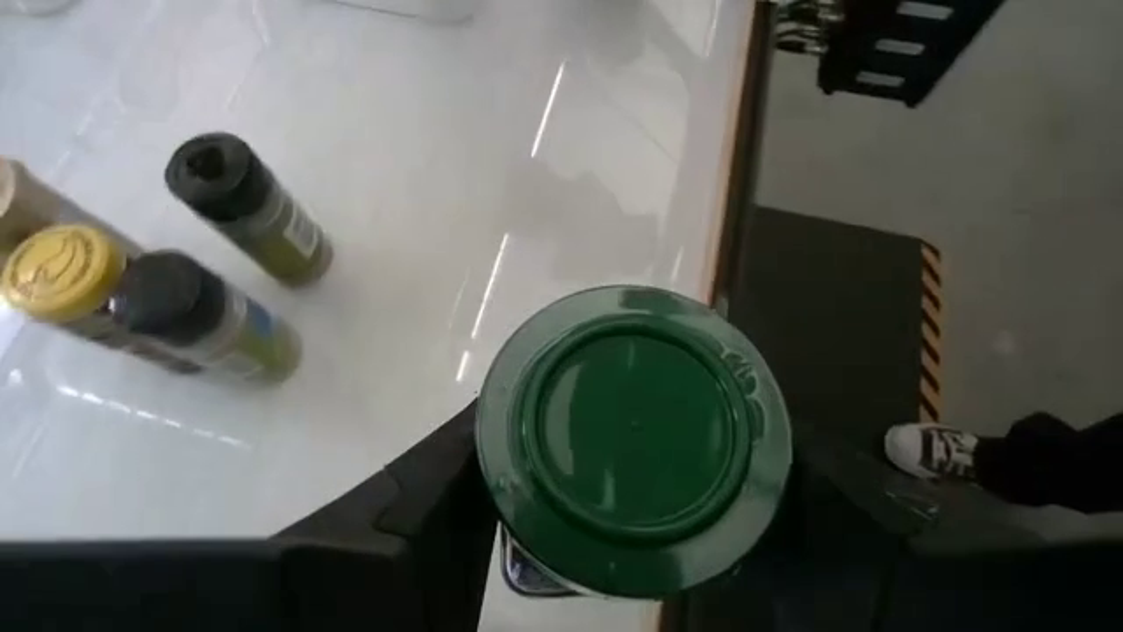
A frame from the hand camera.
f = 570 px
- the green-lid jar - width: 4.5 cm
